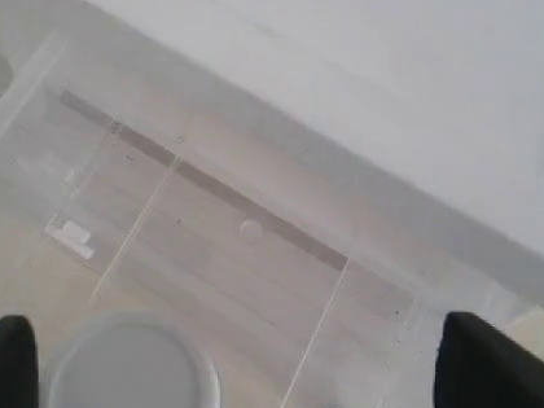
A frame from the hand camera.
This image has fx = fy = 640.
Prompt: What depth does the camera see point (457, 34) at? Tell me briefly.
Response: Somewhere near 15.6 cm.

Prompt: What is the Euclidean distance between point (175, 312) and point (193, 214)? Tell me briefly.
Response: About 11.7 cm apart.

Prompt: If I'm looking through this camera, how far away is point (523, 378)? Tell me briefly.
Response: The depth is 9.5 cm.

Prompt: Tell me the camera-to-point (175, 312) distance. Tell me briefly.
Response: Maybe 35.8 cm.

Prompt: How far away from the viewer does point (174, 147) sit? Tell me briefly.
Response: Depth: 22.8 cm.

